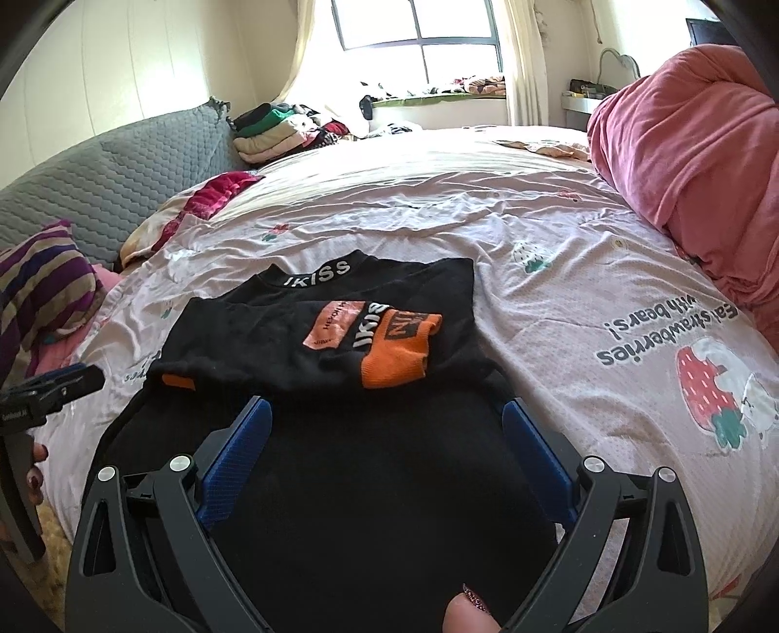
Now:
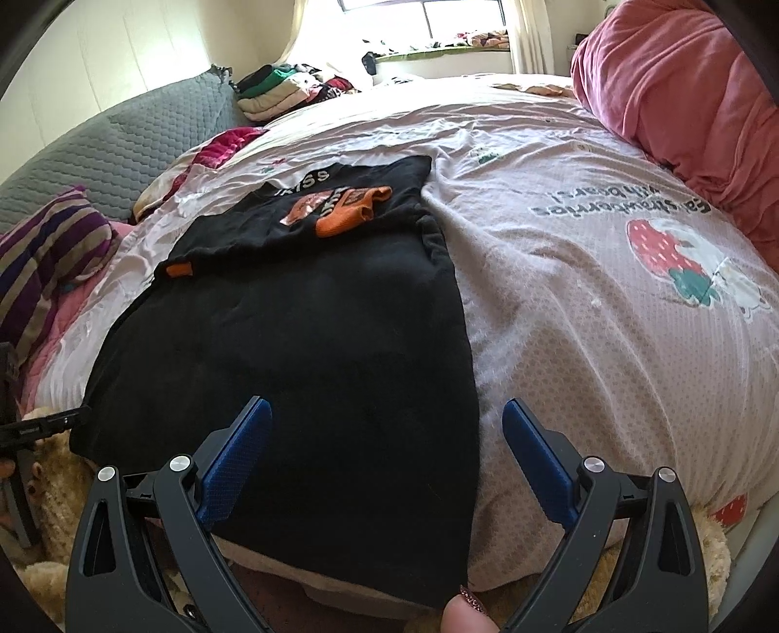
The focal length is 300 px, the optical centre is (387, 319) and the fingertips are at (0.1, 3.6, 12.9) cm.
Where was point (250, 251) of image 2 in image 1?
[274, 391]
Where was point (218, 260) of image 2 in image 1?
[231, 389]
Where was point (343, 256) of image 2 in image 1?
[399, 423]
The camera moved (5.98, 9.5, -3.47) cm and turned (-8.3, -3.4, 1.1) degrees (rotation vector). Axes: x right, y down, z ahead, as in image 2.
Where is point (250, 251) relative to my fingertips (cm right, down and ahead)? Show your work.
In image 1: (274, 391)
Lens distortion: too large to triangulate
Depth by eye ≈ 27.3 cm
Right of the camera ≈ -13.7 cm
Down from the camera ≈ -6.8 cm
Offset = (right, down, depth) - fingertips = (-13.7, -6.8, 27.3) - (0.1, 3.6, 12.9) = (-13.8, -10.4, 14.4) cm
Is that point where the fingertips would close? no
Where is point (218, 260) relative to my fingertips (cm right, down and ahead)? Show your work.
In image 1: (231, 389)
Lens distortion: too large to triangulate
Depth by eye ≈ 28.7 cm
Right of the camera ≈ -18.5 cm
Down from the camera ≈ -6.4 cm
Offset = (right, down, depth) - fingertips = (-18.5, -6.4, 28.7) - (0.1, 3.6, 12.9) = (-18.6, -10.0, 15.8) cm
Is that point where the fingertips would close? no
